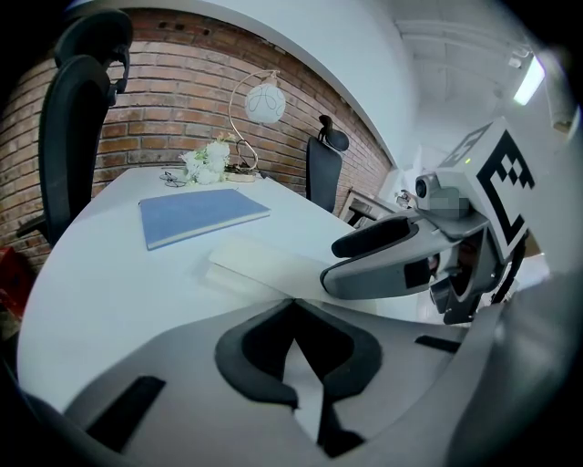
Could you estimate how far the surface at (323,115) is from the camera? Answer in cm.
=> 64.6 cm
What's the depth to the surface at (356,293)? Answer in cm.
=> 9.2 cm
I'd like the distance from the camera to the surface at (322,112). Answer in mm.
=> 762 mm
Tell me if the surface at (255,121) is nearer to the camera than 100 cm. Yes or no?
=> yes
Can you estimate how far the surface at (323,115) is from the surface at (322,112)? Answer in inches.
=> 7.5 in
